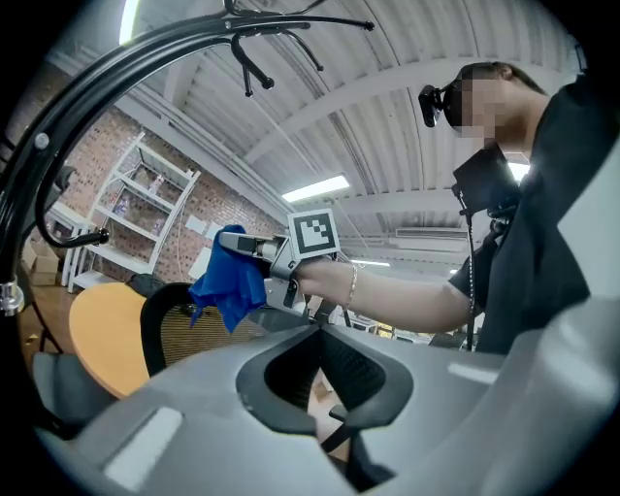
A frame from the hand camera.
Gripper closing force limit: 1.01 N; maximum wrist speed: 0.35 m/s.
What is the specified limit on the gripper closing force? 1.01 N
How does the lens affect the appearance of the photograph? The lens gives a strongly curved, wide-angle view with dark corners.
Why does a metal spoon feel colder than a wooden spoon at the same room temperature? Metal conducts heat away from the hand more quickly than wood does.
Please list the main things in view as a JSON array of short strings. ["person", "blue cloth", "hand-held gripper", "black-and-white square marker", "shelving unit", "table", "mesh-backed chair", "coat stand", "ceiling lights"]
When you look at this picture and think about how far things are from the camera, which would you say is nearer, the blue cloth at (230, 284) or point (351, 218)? the blue cloth at (230, 284)
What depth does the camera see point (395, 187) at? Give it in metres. 2.09m
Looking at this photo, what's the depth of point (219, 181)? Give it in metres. 2.34m
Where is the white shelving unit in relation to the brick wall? The white shelving unit stands in front of the brick wall.
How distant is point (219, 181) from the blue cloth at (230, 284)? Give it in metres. 2.92m
